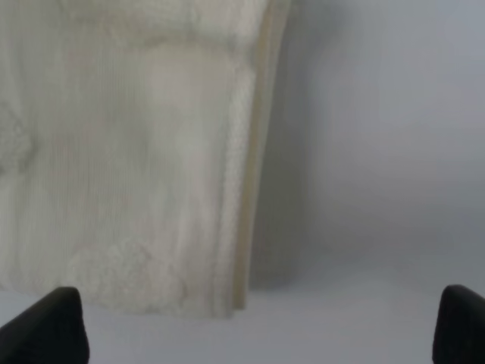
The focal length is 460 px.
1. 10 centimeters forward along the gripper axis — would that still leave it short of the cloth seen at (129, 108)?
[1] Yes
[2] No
2
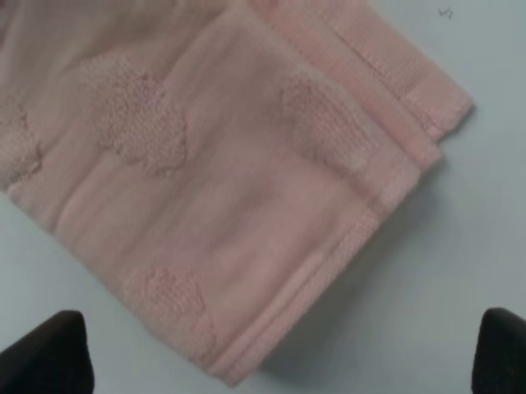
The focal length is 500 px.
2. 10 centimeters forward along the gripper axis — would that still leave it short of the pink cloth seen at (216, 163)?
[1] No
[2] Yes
1
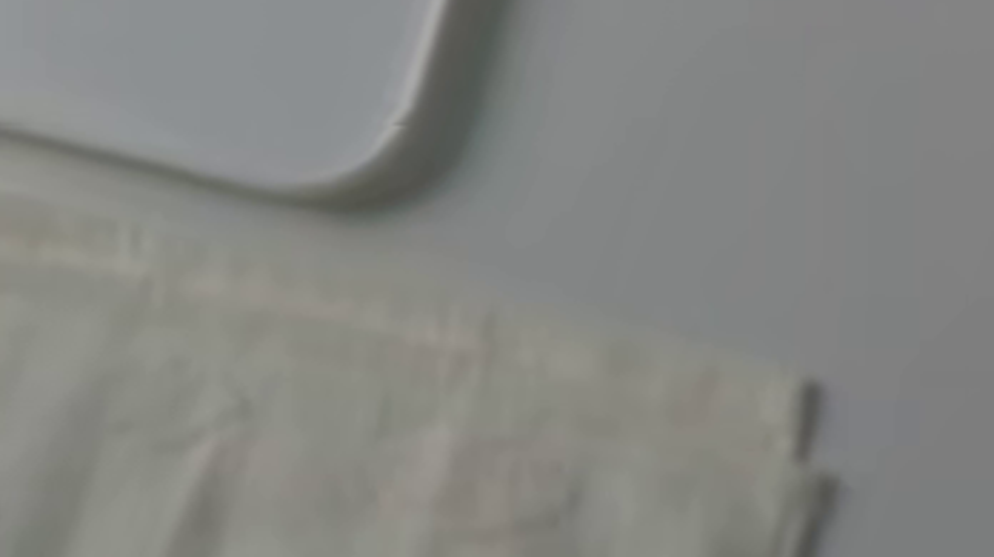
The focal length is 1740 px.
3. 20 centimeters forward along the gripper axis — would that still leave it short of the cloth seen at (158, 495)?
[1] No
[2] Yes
2
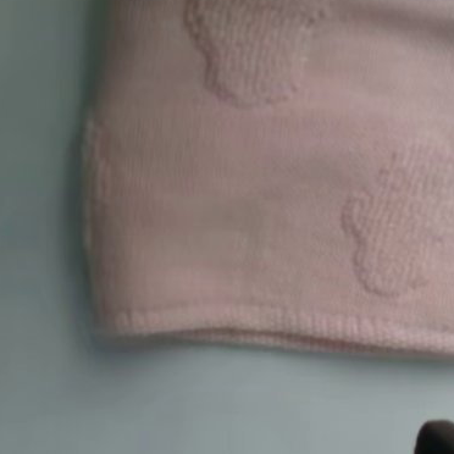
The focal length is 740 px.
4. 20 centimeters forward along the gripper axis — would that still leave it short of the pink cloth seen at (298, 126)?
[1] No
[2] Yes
1
